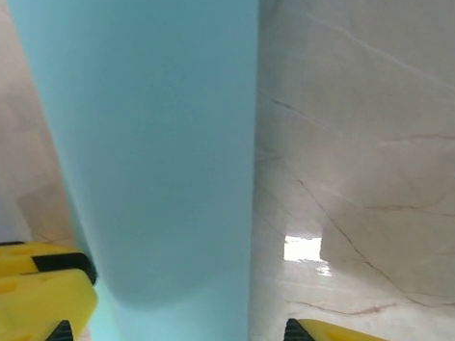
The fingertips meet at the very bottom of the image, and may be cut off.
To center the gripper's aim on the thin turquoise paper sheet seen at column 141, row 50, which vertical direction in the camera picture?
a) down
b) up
b
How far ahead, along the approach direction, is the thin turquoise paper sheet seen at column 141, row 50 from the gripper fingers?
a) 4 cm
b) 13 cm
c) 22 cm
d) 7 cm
a
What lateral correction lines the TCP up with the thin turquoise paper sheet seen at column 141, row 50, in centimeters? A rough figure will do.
1 cm left
